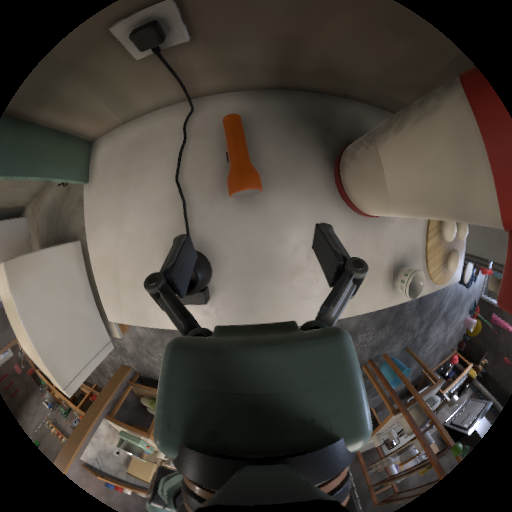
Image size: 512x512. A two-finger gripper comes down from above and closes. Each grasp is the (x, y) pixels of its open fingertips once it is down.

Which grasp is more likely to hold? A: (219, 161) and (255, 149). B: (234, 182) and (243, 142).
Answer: A

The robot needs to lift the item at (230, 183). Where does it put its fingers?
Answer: [[221, 158], [254, 151]]

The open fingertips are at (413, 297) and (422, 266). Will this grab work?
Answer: No

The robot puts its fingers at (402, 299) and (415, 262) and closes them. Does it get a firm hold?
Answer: Yes

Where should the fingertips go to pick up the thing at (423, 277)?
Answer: [[400, 298], [414, 263]]

